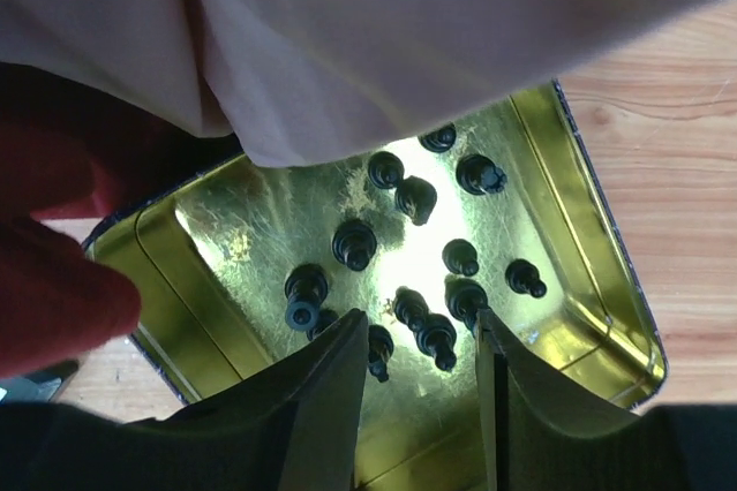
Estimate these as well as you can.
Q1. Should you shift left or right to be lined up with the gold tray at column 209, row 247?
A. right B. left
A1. B. left

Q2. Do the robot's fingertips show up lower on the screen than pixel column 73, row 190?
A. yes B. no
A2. A. yes

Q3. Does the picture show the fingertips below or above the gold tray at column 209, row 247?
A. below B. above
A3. A. below

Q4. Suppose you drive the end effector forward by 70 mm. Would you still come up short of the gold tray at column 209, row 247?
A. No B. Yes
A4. A. No

